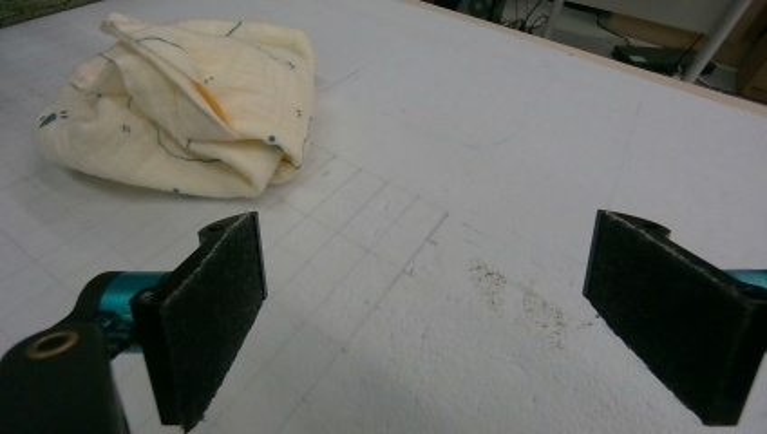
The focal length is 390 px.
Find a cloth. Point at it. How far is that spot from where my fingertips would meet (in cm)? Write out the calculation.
Where the fingertips would meet: pixel (414, 239), depth ≈ 11.2 cm
Cloth: pixel (179, 114), depth ≈ 18.7 cm
Forward = object depth - fingertip depth = 18.7 - 11.2 = 7.5 cm
Right of the fingertips ≈ -10.6 cm
Down from the fingertips ≈ -5.5 cm
Total distance = √(forward² + right² + down²) = √(7.5² + (-10.6)² + (-5.5)²) = 14.1 cm
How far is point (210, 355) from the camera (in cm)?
7.2
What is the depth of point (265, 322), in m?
0.164
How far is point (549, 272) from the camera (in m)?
0.193
